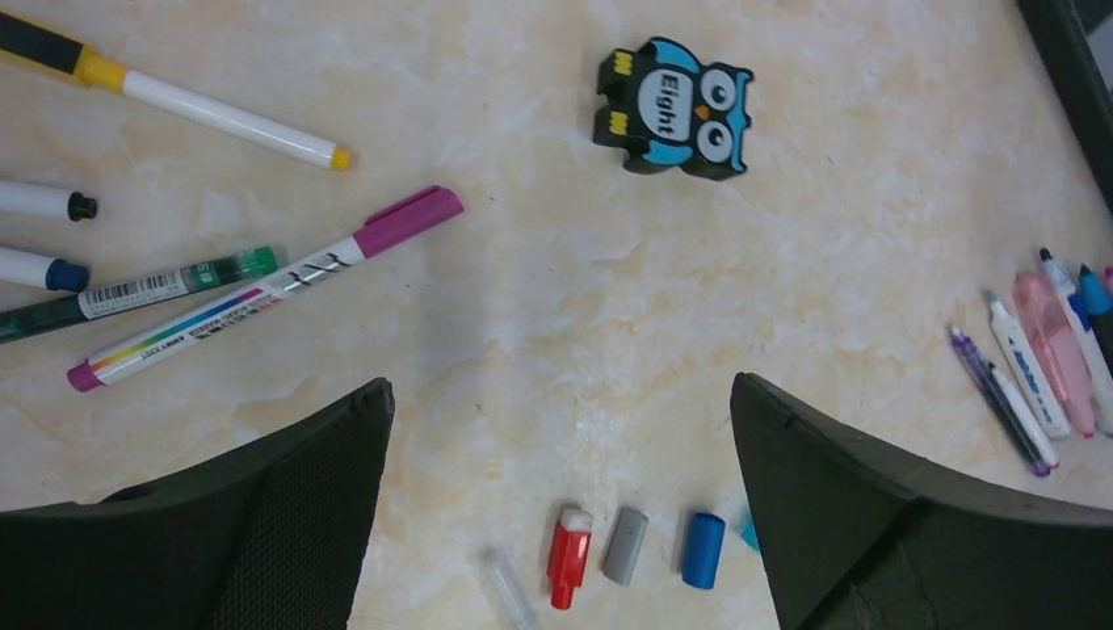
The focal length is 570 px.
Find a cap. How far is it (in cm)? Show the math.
Position in the image: (705, 525)
Endpoints: (696, 586), (708, 514)
Apparent span = sqrt((708 - 696)^2 + (586 - 514)^2) = 73 px
Physical span: about 3.3 cm
Depth = focal length * physical span / apparent span = 570 * 3.3 / 73 = 25.8 cm
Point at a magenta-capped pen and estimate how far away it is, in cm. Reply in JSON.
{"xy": [435, 204], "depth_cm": 21.7}
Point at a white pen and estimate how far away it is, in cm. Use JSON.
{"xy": [33, 200], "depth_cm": 17.7}
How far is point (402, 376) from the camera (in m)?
0.224
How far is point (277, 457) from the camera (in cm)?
9.1
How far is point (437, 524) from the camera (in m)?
0.229
